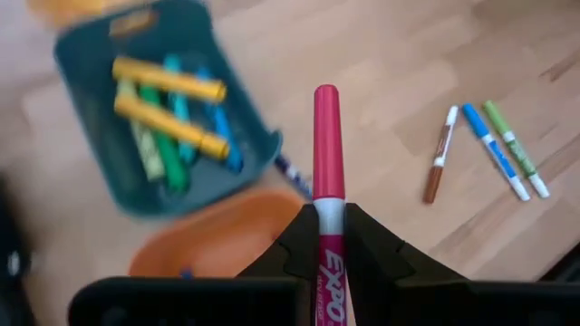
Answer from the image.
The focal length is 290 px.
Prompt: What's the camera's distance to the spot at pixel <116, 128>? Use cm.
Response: 29.7 cm.

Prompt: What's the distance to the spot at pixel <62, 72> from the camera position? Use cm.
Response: 24.9 cm.

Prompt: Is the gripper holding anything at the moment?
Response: Yes, it is holding a magenta Expo marker upright.

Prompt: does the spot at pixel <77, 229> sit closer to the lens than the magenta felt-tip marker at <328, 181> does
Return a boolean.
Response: False

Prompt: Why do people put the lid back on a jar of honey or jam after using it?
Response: To keep it clean and fresh

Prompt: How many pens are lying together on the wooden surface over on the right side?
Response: Three

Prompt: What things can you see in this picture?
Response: Markers, a teal bin, an orange container, a wooden surface and a dark gripper

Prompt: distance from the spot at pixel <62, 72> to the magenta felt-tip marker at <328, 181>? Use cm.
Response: 27.0 cm.

